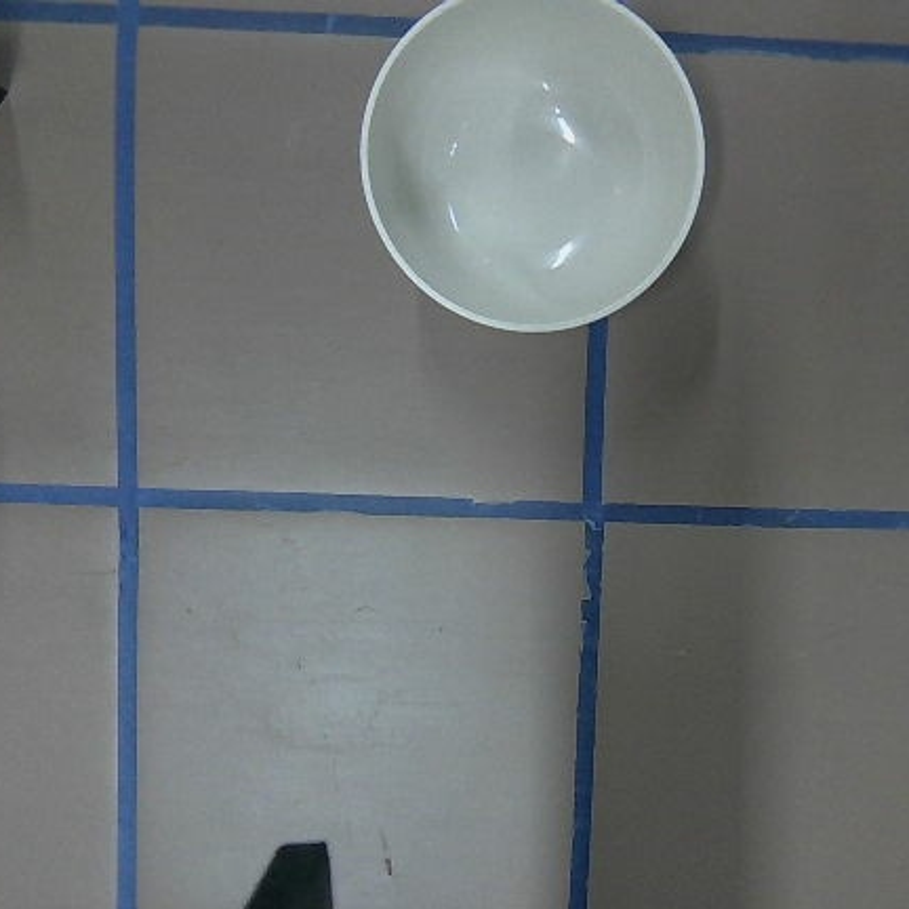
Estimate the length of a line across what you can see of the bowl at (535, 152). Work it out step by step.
Real span: about 15.6 cm
Edges: (362, 166), (703, 166)
Apparent span = 703 - 362 = 341 px
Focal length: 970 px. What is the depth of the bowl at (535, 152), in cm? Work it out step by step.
Distance from the camera = focal length * real span / apparent span = 970 * 15.6 / 341 = 44.4 cm
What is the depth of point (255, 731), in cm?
51.3
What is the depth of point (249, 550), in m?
0.504
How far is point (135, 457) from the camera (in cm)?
49.8
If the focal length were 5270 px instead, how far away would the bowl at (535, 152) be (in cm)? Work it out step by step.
Distance from the camera = focal length * real span / apparent span = 5270 * 15.6 / 341 = 241.1 cm
